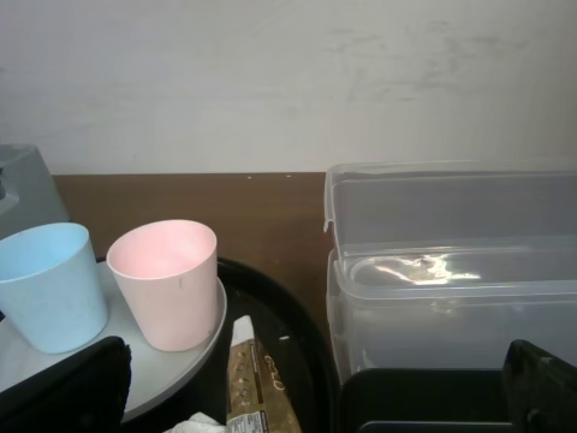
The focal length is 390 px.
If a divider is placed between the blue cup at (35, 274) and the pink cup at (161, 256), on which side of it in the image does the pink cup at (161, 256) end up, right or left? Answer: Right
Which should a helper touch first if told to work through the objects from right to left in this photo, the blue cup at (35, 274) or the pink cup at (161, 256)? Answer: The pink cup
